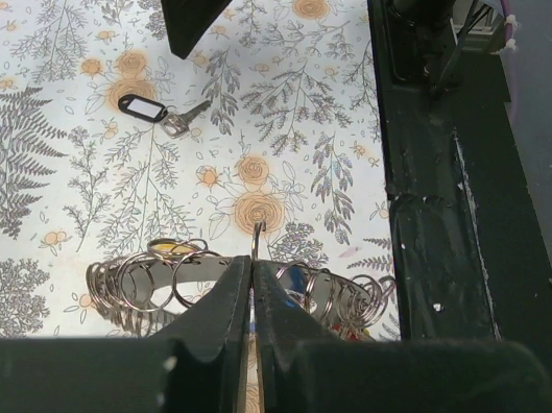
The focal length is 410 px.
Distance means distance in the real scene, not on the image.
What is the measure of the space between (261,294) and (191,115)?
0.298 metres

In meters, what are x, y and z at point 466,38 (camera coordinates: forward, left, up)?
(0.442, -0.200, 0.177)

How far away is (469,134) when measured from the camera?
0.387 meters

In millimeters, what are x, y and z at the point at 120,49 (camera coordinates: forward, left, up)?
(408, 157, 158)

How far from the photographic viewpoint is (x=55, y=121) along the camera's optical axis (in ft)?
1.189

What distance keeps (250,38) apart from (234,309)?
388 mm

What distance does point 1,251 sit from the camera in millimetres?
302

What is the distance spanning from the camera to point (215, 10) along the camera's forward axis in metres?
0.286

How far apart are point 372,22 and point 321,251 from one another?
27.8 centimetres

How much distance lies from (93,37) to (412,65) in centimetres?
32.5

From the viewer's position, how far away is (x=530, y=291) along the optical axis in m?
0.320

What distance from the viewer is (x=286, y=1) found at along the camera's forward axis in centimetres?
45.7

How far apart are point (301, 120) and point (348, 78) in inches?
2.84

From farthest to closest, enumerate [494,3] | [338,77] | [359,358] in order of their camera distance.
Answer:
[494,3], [338,77], [359,358]

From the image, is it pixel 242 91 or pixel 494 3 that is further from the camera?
pixel 494 3

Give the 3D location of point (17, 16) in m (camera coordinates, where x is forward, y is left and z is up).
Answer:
(0.421, 0.273, 0.201)

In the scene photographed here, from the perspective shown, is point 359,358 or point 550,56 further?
point 550,56

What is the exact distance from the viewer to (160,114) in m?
0.371

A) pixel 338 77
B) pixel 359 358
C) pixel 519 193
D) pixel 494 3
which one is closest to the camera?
pixel 359 358

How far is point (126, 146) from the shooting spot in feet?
1.165

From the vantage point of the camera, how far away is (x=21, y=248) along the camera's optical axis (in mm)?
305

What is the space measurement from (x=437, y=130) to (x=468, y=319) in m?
0.174

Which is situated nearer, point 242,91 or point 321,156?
point 321,156
